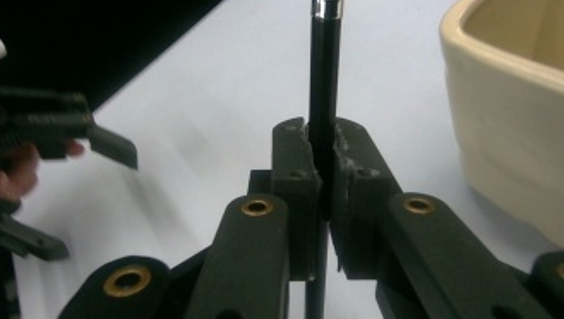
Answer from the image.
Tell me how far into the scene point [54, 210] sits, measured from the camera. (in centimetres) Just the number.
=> 38.6
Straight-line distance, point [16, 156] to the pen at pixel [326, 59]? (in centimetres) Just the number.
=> 27.6
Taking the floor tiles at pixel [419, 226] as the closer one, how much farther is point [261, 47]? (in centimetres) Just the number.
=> no floor tiles in view
